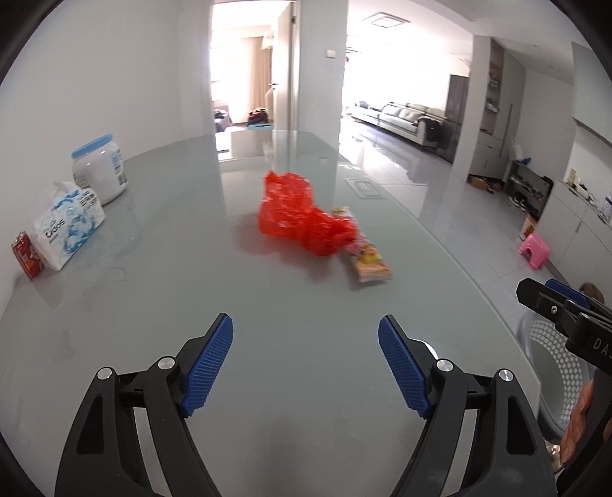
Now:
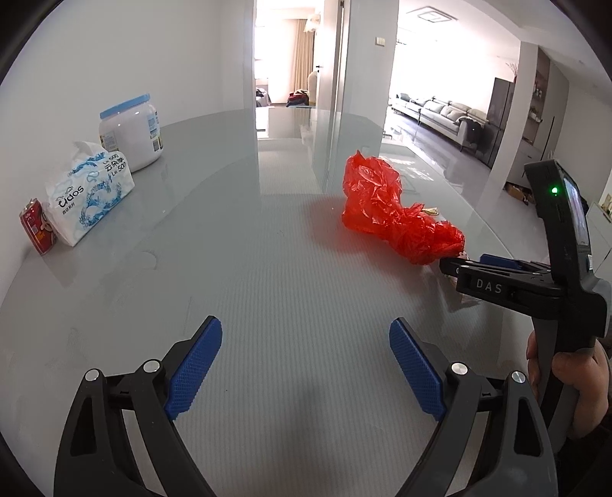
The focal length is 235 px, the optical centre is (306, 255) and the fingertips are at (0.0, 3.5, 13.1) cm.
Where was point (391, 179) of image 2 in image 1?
[300, 189]
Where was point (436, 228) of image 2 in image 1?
[331, 223]
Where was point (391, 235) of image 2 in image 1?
[297, 234]
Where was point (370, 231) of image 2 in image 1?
[280, 234]
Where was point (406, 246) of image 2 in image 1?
[310, 242]
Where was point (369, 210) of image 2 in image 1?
[276, 217]
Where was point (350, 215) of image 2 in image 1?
[264, 223]
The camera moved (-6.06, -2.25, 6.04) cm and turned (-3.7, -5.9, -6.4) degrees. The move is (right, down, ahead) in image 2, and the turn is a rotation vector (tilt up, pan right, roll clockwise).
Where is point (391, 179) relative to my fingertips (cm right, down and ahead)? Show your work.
Same point in image 1: (300, 189)
Lens distortion: too large to triangulate
Depth: about 24.3 cm
Right of the camera: about 9.6 cm
Down from the camera: about -8.7 cm
Offset = (right, down, depth) - fingertips = (9.6, -8.7, 24.3) - (0.0, 3.5, 13.1) = (9.6, -12.2, 11.2) cm
Between the fingers? no
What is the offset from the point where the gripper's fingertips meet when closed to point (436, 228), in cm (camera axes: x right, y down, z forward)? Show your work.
Same point in image 1: (331, 223)
Lens distortion: too large to triangulate
Depth: about 19.1 cm
Right of the camera: about 11.9 cm
Down from the camera: about -2.5 cm
Offset = (right, down, depth) - fingertips = (11.9, -2.5, 19.1) - (0.0, 3.5, 13.1) = (11.9, -6.0, 6.0) cm
Between the fingers? no
